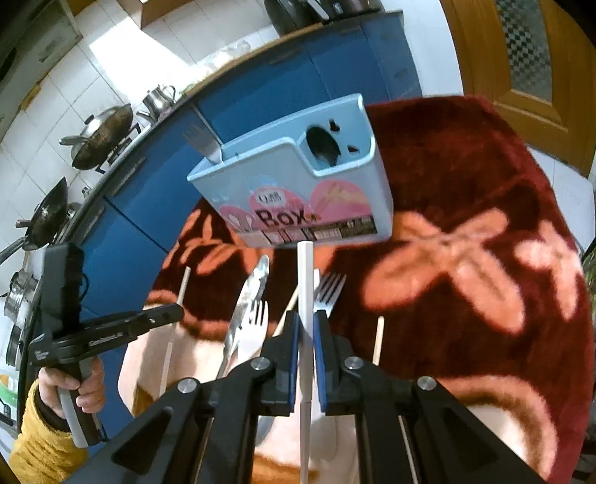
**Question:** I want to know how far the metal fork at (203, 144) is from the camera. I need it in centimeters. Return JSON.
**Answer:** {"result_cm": 25}

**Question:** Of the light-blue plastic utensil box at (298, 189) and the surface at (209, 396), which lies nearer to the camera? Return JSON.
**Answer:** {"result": "surface at (209, 396)"}

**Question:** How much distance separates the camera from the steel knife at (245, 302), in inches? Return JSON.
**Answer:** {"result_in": 9}

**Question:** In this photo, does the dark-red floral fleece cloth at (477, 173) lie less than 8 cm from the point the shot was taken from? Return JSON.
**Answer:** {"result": false}

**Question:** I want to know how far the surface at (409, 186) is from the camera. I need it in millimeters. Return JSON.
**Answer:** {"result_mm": 238}

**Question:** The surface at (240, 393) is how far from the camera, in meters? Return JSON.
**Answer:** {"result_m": 0.06}

